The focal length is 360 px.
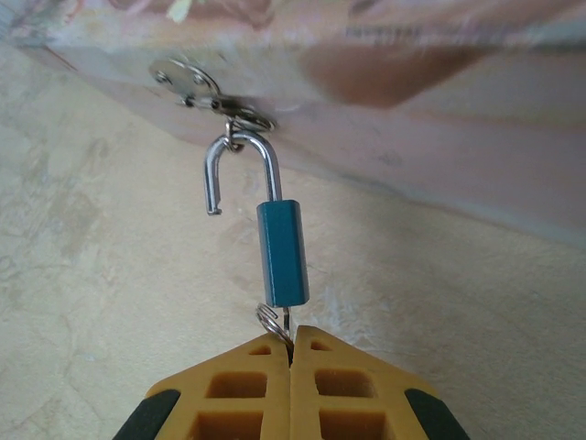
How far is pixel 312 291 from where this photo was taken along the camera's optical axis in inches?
5.38

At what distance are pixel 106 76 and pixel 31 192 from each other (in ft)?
0.77

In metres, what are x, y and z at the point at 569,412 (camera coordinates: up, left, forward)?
(-0.049, -0.070, 0.090)

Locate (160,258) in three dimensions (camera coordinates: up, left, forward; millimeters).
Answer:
(-21, 68, 188)

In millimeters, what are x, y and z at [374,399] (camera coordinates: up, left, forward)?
(-31, -14, 62)

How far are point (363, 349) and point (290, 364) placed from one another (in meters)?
0.05

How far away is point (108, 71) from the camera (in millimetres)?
113

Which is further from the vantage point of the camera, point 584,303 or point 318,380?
point 584,303

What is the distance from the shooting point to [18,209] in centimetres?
30.0

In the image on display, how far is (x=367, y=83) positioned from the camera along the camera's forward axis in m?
0.06

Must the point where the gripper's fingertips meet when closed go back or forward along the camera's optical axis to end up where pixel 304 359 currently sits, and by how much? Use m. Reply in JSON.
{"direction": "back", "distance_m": 0.019}

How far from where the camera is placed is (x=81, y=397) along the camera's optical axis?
0.616 feet

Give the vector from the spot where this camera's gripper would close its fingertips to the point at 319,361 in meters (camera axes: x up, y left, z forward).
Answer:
(0.004, -0.005, -0.019)

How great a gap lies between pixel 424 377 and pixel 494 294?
0.03m

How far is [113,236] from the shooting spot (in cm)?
21.7

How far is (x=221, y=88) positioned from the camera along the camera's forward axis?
0.298 feet

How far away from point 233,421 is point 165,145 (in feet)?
0.61

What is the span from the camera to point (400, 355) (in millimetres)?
114

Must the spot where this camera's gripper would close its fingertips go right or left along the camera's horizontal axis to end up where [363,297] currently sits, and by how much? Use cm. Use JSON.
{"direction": "right", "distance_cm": 2.4}

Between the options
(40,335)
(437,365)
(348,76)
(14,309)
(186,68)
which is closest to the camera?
(348,76)

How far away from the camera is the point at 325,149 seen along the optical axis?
10.7 centimetres

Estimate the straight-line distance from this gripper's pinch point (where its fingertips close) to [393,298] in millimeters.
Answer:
43

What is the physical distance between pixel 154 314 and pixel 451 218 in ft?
0.47

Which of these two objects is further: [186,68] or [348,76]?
[186,68]

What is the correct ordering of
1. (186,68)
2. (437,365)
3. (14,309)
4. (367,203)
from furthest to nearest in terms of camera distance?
(14,309)
(367,203)
(437,365)
(186,68)

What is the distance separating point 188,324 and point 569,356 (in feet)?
0.46

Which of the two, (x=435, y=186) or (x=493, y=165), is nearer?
(x=493, y=165)
